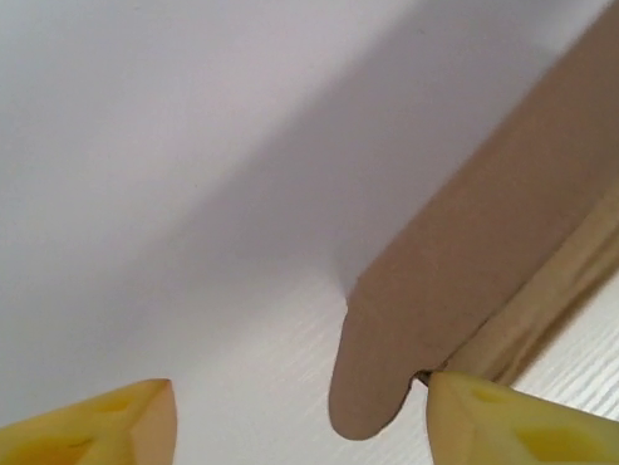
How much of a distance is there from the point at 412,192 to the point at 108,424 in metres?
0.184

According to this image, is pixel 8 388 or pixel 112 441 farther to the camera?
pixel 8 388

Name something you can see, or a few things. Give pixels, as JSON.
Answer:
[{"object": "box", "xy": [451, 283]}]

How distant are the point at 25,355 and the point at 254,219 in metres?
0.128

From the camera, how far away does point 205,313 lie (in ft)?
0.752

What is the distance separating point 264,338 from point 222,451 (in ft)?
0.175

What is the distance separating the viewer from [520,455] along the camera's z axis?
0.067m

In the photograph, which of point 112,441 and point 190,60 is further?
point 190,60

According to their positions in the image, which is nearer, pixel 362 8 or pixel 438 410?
pixel 438 410

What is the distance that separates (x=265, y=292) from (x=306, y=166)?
0.063 m

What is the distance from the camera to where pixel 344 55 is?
243 millimetres

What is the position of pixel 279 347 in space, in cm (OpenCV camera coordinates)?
(-1.4, 5.2, 22.6)

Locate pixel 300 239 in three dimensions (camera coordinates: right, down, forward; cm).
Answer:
(-0.4, 0.3, 23.2)

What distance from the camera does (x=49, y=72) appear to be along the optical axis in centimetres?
24.8

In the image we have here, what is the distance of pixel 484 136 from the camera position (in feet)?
0.770

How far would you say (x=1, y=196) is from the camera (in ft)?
0.788

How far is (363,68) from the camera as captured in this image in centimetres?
24.1

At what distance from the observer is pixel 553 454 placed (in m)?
0.074
